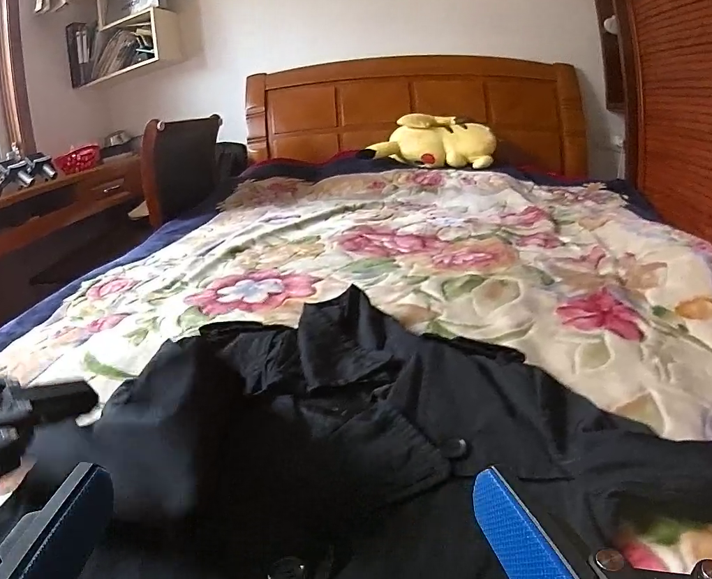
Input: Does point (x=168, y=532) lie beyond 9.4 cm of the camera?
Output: Yes.
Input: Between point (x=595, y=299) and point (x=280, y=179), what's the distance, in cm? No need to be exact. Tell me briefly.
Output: Going straight from point (x=595, y=299) to point (x=280, y=179) covers 121 cm.
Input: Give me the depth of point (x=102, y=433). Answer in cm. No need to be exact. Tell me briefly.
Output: The estimated depth of point (x=102, y=433) from the camera is 25 cm.
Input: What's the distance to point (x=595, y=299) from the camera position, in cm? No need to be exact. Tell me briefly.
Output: In this image, the depth of point (x=595, y=299) is roughly 55 cm.
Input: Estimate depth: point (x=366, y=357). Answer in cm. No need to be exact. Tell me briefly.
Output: Point (x=366, y=357) has a depth from the camera of 43 cm.
